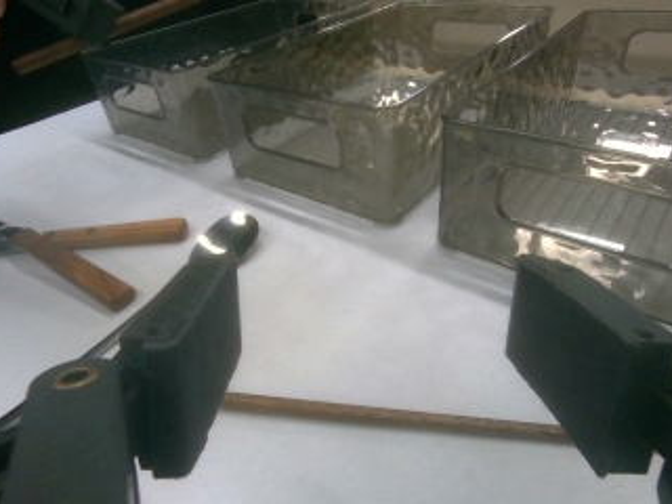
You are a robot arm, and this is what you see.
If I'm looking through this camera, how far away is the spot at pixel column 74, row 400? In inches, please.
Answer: Around 2.3in.
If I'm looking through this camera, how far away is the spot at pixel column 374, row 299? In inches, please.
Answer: Around 9.3in.
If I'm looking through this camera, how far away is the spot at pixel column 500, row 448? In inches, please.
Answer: Around 6.6in.
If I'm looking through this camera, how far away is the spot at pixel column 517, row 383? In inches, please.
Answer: Around 7.5in.
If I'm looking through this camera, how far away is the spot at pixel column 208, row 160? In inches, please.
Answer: Around 15.2in.
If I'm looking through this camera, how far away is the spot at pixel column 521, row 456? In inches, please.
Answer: Around 6.5in.
